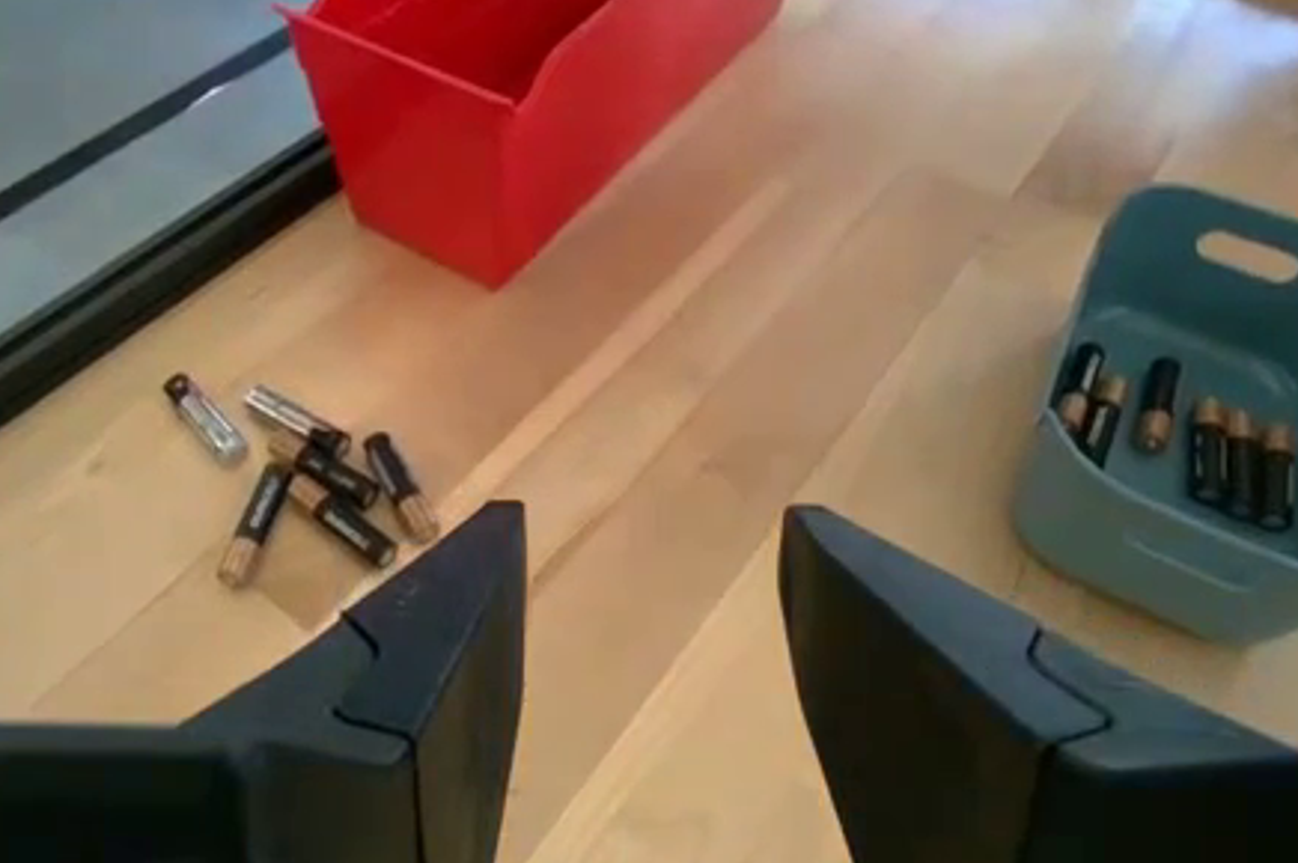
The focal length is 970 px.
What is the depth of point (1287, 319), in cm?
35.4
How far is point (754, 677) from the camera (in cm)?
29.1
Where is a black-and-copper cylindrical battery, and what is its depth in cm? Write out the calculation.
Position in the image: (272, 489)
Edge pixels: (228, 585), (282, 465)
Size in the image = √((282 − 228)² + (585 − 465)²) = 132 px
Actual size ≈ 4.4 cm
Distance from the camera = focal length × actual size ÷ size in the image = 970 × 4.4 ÷ 132 = 32.3 cm
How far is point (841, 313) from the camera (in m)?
0.387
